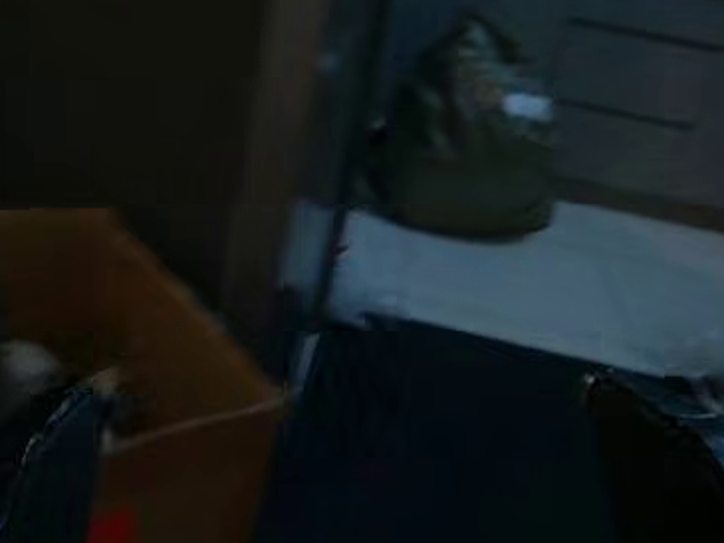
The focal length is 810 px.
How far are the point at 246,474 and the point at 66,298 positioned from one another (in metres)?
0.318

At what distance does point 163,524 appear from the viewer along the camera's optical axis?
532 mm

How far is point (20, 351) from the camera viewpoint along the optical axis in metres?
0.641

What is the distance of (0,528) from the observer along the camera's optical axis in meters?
0.073

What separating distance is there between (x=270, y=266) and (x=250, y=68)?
204 mm

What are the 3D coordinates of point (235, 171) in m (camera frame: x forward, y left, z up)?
(0.805, 0.126, 0.100)

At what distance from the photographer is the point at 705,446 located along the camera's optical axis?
8.5cm

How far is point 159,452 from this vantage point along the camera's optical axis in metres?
0.494

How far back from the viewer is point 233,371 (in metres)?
0.598

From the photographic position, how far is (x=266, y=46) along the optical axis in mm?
744

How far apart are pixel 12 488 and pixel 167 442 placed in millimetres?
433

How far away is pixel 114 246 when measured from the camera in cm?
73.9

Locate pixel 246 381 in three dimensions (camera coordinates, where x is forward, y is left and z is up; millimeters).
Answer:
(581, 83, -79)

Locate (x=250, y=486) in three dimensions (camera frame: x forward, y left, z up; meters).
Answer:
(0.565, 0.078, -0.152)

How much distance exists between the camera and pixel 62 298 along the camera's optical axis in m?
0.764
